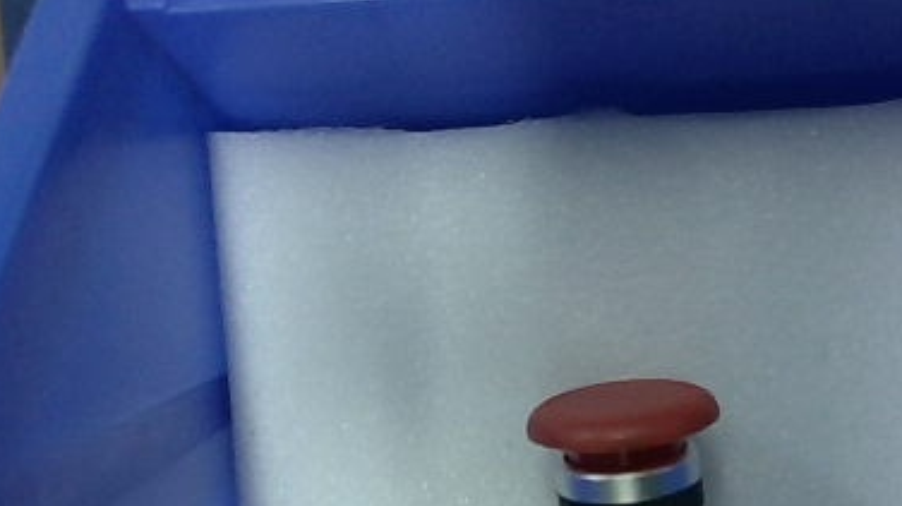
Input: Do you think the red button at pixel (632,425) or the blue bin at pixel (39,440) is closer to the camera?
Output: the blue bin
Input: Roughly how long would you say the red button at pixel (632,425) is, in centimeters?
Output: 3.5 cm
